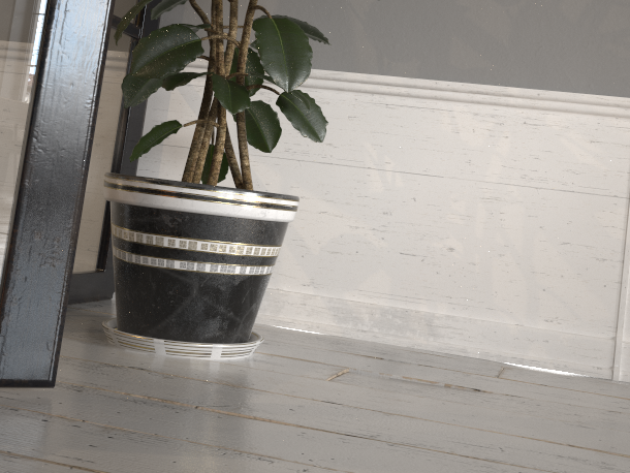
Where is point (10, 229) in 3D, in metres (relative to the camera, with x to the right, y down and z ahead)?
(-0.39, -0.01, 1.21)

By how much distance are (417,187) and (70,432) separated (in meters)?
1.15

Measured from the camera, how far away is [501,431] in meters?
1.32

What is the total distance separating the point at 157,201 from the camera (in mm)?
1561

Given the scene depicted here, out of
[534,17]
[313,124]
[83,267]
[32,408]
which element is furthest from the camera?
[83,267]

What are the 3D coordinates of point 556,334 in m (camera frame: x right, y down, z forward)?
(0.52, 0.21, 1.97)

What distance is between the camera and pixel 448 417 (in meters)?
1.37

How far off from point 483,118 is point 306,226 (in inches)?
19.0

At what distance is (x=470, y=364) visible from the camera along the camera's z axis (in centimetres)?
191

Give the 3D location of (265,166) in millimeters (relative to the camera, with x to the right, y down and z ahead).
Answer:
(-116, -165, 2173)

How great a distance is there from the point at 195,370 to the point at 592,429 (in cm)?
62

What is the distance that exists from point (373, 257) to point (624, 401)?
650 mm

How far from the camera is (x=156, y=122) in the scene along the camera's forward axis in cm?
226

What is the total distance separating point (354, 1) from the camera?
2.11 m

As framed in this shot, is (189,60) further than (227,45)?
No

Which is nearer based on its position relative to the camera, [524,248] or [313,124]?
[313,124]

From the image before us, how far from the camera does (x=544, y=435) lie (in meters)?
1.33

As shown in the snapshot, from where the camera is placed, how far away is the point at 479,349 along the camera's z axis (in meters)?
2.01

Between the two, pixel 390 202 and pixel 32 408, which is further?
pixel 390 202

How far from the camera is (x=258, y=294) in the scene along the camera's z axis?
169cm

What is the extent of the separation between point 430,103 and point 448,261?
36 cm

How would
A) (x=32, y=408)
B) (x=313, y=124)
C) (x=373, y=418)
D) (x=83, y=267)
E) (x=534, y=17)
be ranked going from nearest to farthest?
1. (x=32, y=408)
2. (x=373, y=418)
3. (x=313, y=124)
4. (x=534, y=17)
5. (x=83, y=267)

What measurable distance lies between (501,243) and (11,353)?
1.13 metres
